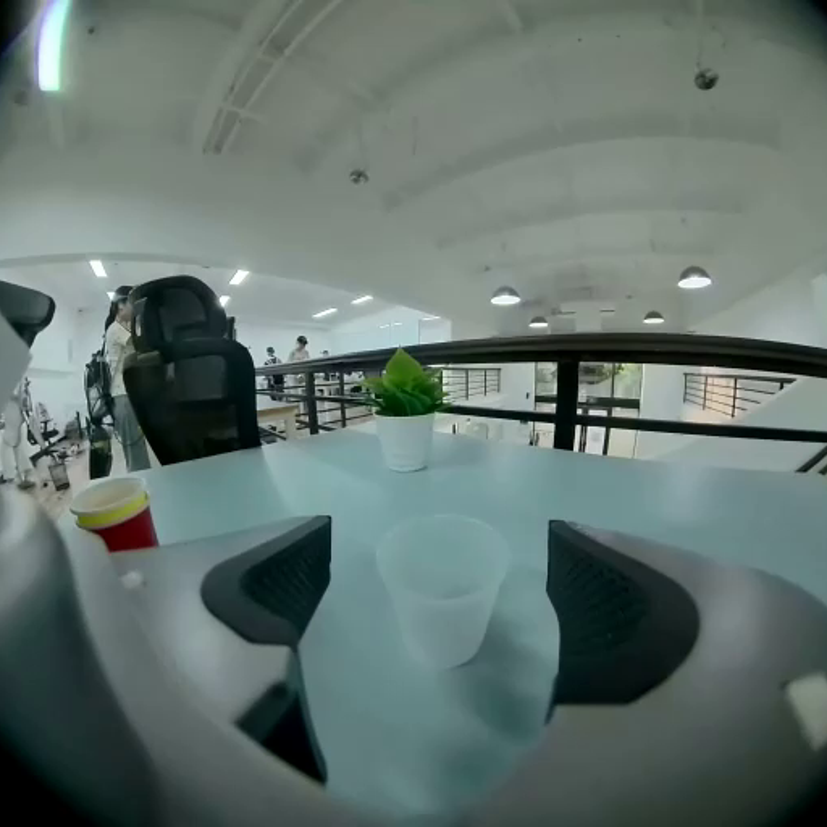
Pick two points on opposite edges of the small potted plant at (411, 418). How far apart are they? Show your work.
Physical size ≈ 19.4 cm
Endpoints: (394, 353), (424, 466)
Size in pixels = √((424 − 394)² + (466 − 353)²) = 117 px
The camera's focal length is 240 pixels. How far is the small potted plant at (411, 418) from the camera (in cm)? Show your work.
Distance = focal length × physical size / size in pixels = 240 × 19.4 / 117 = 39.8 cm
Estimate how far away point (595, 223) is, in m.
2.869
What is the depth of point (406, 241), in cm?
358.8
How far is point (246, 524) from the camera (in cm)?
23.3
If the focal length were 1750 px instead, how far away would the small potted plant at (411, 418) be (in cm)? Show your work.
Distance = focal length × physical size / size in pixels = 1750 × 19.4 / 117 = 290.2 cm
